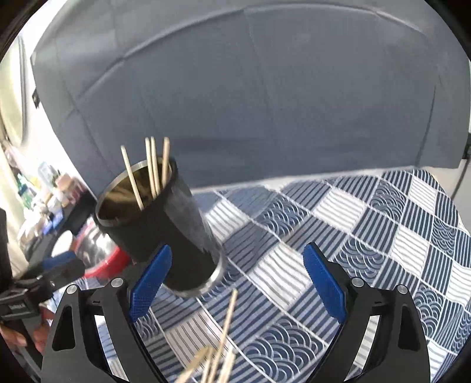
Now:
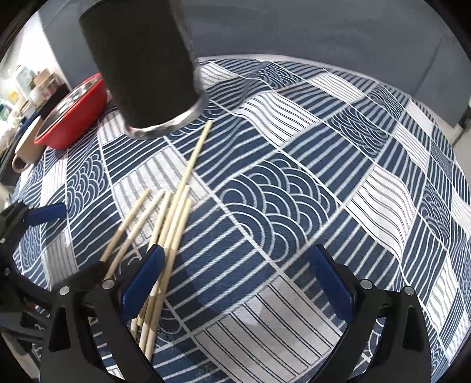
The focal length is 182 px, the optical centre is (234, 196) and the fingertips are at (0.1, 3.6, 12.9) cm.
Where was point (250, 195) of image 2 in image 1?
[263, 350]
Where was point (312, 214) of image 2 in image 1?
[304, 356]
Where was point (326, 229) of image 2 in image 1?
[313, 363]
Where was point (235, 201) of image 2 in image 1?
[254, 354]
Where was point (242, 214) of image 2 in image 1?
[259, 362]
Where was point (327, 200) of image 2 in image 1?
[316, 345]
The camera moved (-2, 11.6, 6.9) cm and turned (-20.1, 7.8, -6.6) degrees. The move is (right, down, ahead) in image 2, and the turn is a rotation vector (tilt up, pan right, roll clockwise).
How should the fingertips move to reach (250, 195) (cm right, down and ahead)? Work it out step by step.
In image 1: (263, 350)
Lens distortion: too large to triangulate
Depth ≈ 13.7 cm
Right of the camera = (x - centre x) × depth / focal length = (250 - 234) × 13.7 / 182 = 1.2 cm
Down from the camera = (y - centre y) × depth / focal length = (195 - 196) × 13.7 / 182 = -0.1 cm
Offset = (right, down, depth) - fingertips = (1.2, -0.1, 13.7) - (0.1, 3.6, 12.9) = (1.1, -3.7, 0.8) cm
Would closing now pinch that exact spot? no
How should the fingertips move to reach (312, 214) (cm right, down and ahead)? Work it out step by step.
In image 1: (304, 356)
Lens distortion: too large to triangulate
Depth ≈ 12.7 cm
Right of the camera ≈ 5.8 cm
Down from the camera ≈ 1.4 cm
Offset = (right, down, depth) - fingertips = (5.8, 1.4, 12.7) - (0.1, 3.6, 12.9) = (5.7, -2.2, -0.2) cm
Would closing now pinch that exact spot? no
